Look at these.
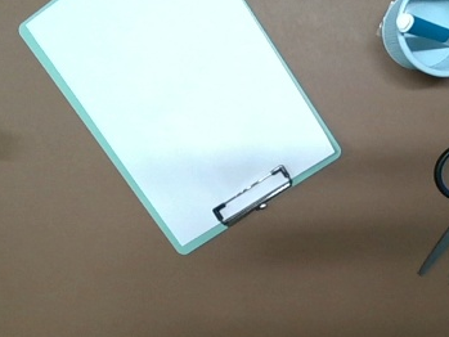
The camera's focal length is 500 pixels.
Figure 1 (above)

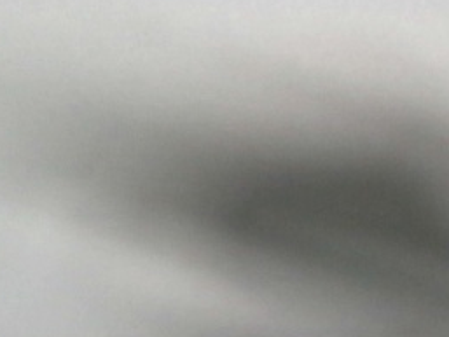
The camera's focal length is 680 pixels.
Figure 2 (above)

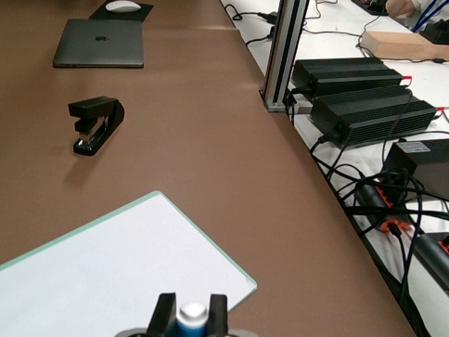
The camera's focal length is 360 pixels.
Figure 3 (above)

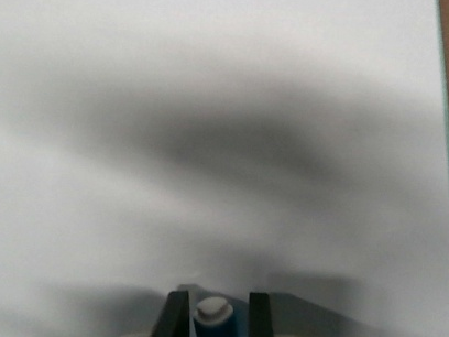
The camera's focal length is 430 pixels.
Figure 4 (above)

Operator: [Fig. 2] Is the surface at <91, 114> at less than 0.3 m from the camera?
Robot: Yes
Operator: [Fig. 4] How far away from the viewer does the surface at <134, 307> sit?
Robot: 0.172 m
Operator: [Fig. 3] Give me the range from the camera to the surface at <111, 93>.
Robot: 0.784 m
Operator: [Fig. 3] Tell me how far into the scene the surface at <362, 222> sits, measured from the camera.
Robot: 0.570 m
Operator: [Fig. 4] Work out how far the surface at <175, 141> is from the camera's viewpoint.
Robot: 0.157 m
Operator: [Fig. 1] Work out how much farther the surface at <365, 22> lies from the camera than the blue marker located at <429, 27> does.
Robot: 0.084 m
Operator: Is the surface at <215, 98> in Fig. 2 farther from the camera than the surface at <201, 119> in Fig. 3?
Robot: No
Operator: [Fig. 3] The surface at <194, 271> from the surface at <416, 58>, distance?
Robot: 1.078 m
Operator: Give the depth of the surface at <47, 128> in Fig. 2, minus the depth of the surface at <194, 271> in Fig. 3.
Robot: -0.286 m
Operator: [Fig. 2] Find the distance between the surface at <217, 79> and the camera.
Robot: 0.158 m
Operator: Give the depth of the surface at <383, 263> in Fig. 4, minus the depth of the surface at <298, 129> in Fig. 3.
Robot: -0.609 m
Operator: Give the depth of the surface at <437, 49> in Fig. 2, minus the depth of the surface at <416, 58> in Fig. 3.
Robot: -1.021 m
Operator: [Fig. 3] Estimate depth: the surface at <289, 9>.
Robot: 0.701 m
